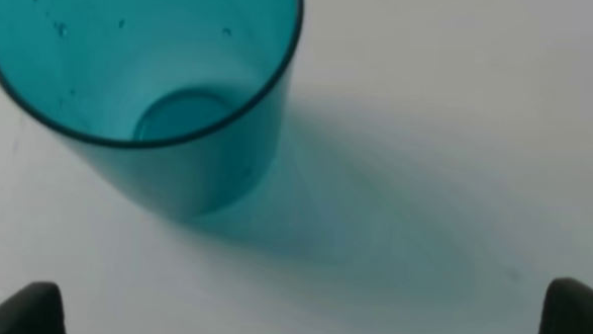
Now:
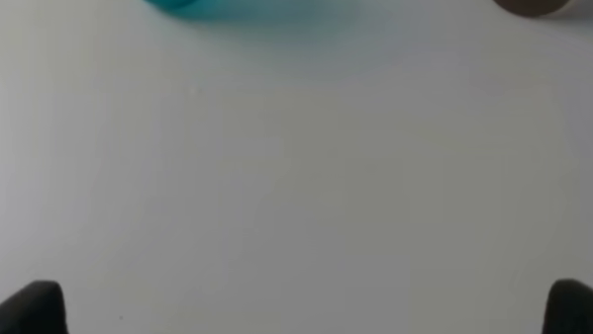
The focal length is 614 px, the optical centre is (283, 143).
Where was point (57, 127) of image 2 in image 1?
out of view
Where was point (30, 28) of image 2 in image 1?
out of view
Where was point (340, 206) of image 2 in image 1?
out of view
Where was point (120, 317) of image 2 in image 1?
out of view
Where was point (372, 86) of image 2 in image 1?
out of view
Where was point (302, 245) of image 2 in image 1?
out of view
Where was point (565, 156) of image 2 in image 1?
out of view
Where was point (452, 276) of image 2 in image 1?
out of view
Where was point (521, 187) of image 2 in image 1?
out of view
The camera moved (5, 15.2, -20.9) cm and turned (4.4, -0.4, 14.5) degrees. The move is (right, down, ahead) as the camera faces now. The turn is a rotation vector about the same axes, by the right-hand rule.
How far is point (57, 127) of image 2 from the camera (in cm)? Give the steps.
Match in image 1: out of view, so can't triangulate
Depth ≈ 40.3 cm
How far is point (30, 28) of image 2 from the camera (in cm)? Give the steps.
Match in image 1: out of view, so can't triangulate
Depth ≈ 43.0 cm
